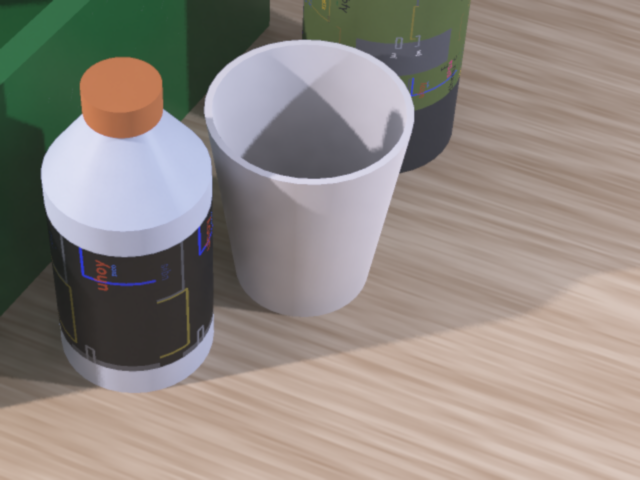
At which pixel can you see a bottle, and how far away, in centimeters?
(130, 234), 60.8 centimeters

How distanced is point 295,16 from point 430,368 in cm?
23.8

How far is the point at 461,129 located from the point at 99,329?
232 millimetres

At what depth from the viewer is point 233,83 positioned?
2.230 ft

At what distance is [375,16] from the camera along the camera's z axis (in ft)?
2.300

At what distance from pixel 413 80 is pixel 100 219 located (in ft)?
0.614

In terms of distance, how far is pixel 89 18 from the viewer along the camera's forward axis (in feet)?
2.200

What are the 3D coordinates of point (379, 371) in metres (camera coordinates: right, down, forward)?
(0.025, 0.056, 0.694)

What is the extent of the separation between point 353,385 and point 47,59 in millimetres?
186

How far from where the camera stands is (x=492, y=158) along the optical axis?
0.783 metres

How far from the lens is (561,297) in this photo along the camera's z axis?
28.57 inches

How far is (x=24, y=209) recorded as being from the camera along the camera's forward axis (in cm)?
68.6

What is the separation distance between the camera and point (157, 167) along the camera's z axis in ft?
1.985

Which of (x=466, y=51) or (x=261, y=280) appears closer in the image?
(x=261, y=280)

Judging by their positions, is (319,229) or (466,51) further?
(466,51)

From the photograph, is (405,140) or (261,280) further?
(261,280)

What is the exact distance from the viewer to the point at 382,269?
733mm

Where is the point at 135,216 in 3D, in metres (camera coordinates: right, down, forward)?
(-0.069, -0.009, 0.605)
